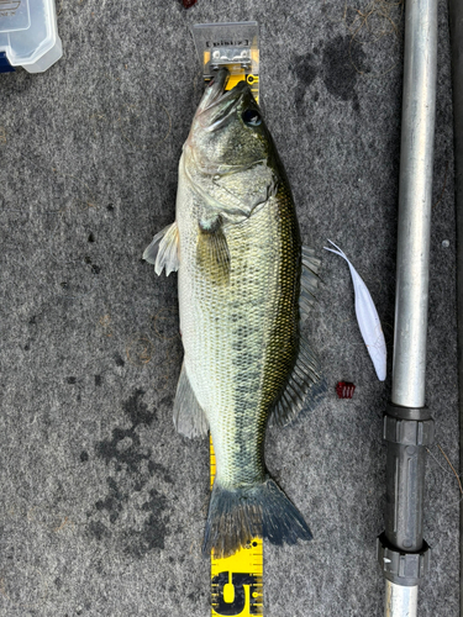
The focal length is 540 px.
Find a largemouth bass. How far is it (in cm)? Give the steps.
Pixel: (240, 310)
Edge pixels: (225, 69), (251, 536)
Size in the image = sqrt((251 - 225)**2 + (536 - 69)**2) = 468 px
Physical size ~ 37.3 cm
Depth = focal length * physical size / size in the image = 540 * 37.3 / 468 = 43.0 cm
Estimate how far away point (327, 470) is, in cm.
52.5
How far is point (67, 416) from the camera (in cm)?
53.0
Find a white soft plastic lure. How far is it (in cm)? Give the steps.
Pixel: (367, 318)
Edge pixels: (330, 240), (384, 379)
Size in the image = sqrt((384 - 330)**2 + (379 - 240)**2) = 149 px
Physical size ~ 14.1 cm
Depth = focal length * physical size / size in the image = 540 * 14.1 / 149 = 51.1 cm
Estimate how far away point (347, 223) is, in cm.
51.7
